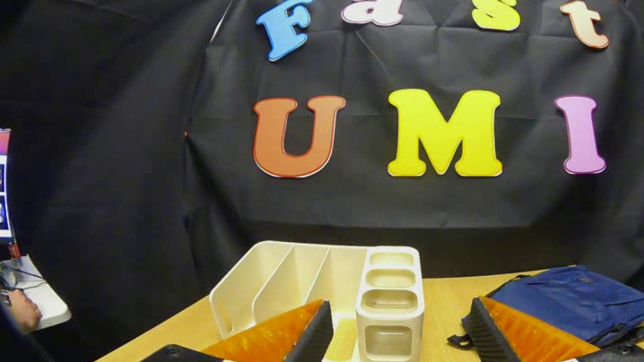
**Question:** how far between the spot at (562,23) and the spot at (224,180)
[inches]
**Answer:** approx. 51.7 in

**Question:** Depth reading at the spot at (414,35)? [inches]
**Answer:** approx. 31.2 in

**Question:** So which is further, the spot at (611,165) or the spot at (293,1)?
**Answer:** the spot at (293,1)

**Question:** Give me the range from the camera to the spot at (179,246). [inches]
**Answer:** approx. 34.5 in

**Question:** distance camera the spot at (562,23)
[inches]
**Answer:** approx. 23.4 in

